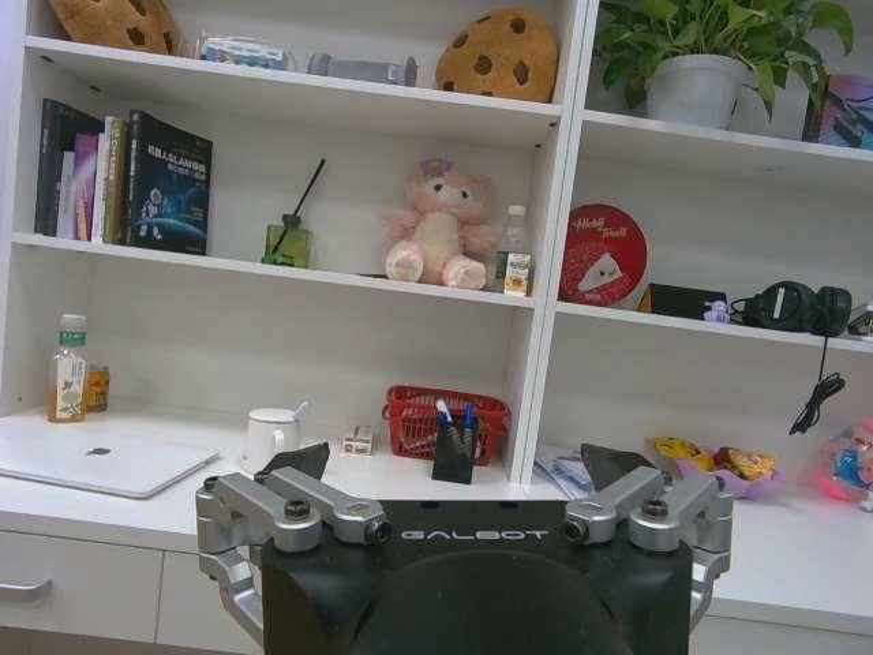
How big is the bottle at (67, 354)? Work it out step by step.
True size ≈ 20.5 cm
Edges: (64, 422), (70, 313)
Apparent size = sqrt((70 - 64)^2 + (422 - 313)^2) = 109 px
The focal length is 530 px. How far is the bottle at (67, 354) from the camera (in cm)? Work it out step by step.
Distance = focal length * true size / apparent size = 530 * 20.5 / 109 = 99.7 cm
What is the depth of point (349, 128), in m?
1.16
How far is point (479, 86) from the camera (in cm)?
104.7
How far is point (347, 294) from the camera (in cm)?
114.8
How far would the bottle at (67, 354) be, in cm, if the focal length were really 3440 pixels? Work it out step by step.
Distance = focal length * true size / apparent size = 3440 * 20.5 / 109 = 647.0 cm
